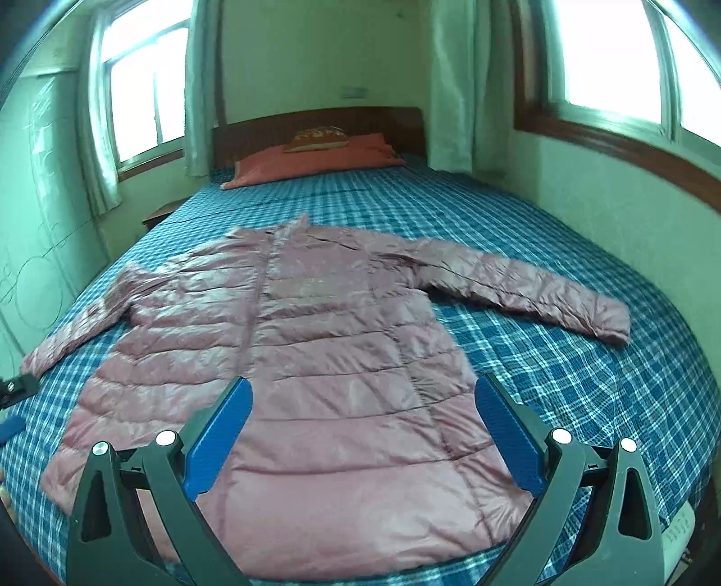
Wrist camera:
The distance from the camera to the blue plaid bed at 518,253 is 0.479 m.
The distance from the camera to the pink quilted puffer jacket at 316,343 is 0.296 m.
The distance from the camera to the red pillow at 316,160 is 1.287 m.
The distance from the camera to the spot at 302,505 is 0.155 m.
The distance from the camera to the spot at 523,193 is 0.840 m.
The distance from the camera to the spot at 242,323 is 0.325 m.
